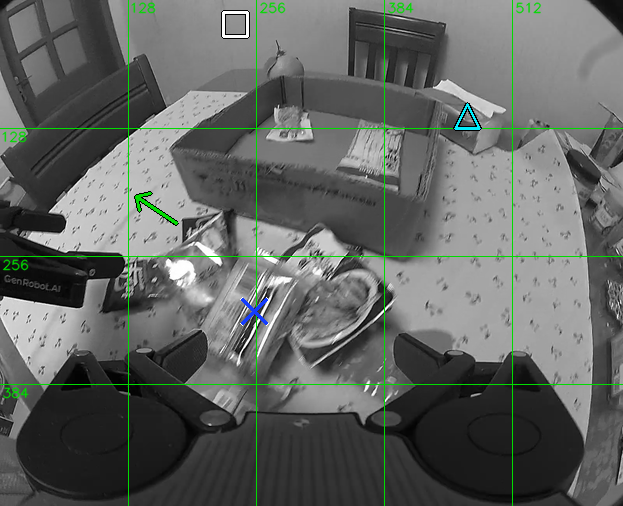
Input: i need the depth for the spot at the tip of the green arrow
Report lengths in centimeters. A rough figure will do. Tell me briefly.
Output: Close to 34 centimeters.
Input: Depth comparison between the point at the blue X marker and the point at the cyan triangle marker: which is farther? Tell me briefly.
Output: The point at the cyan triangle marker, it's more distant.
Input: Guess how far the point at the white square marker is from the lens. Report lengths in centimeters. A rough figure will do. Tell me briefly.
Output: The depth is 105 centimeters.
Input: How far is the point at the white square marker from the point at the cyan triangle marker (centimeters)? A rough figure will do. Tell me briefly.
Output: Around 136 centimeters.
